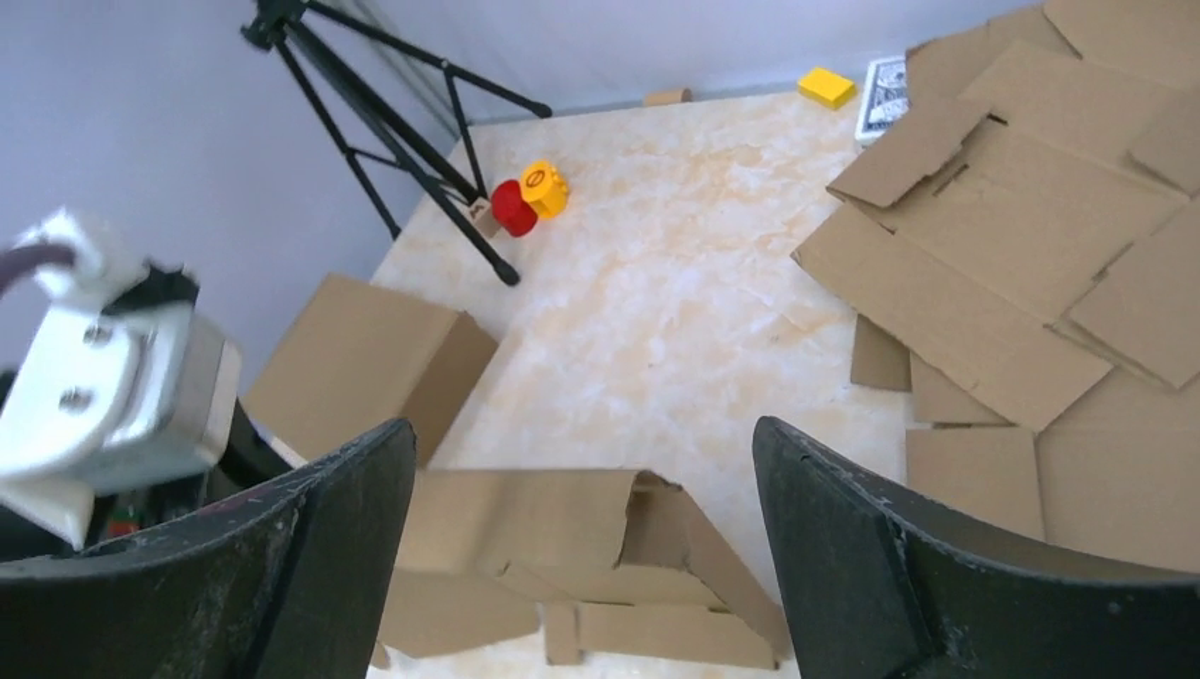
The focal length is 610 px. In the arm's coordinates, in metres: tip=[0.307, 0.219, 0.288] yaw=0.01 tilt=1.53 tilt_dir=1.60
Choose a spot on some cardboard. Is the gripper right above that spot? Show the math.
Cardboard: at (880, 354)
Spot straight below the gripper: (691, 523)
Gap right in the picture ≈ 0.075 m
Gap up in the picture ≈ 0.159 m
Picture right, in the arm's axes = (cos(yaw), sin(yaw)) = (cos(0.01), sin(0.01)) = (1.000, 0.010)
Picture up, in the arm's axes = (-sin(yaw), cos(yaw)) = (-0.010, 1.000)
Move = gap right · picture right + gap up · picture up = 0.075 · (1.000, 0.010) + 0.159 · (-0.010, 1.000) = (0.073, 0.160) m
Goal = tip + move = (0.307, 0.219) + (0.073, 0.160) = (0.380, 0.379) m
Distance to move = √(0.073² + 0.160²) = 0.176 m
Lined up (within 0.02 m)? 0.176 ≥ 0.02, so no
